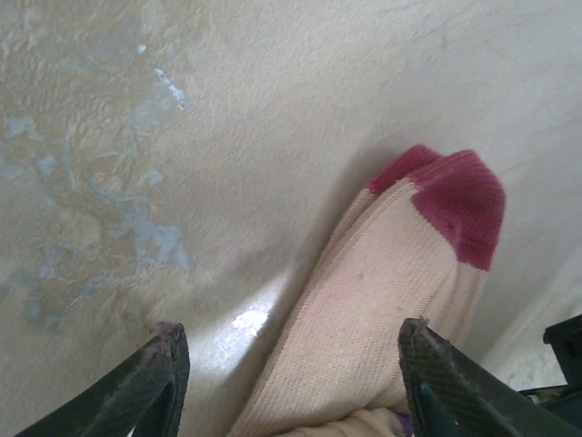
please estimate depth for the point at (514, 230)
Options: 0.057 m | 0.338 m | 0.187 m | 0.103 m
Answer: 0.187 m
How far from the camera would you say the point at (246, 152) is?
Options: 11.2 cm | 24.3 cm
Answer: 11.2 cm
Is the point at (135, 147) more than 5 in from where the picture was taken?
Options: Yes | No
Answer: No
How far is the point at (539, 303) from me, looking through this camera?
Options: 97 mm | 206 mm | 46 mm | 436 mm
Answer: 206 mm
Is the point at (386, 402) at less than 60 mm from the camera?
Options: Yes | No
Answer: No
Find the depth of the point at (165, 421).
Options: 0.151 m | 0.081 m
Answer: 0.081 m
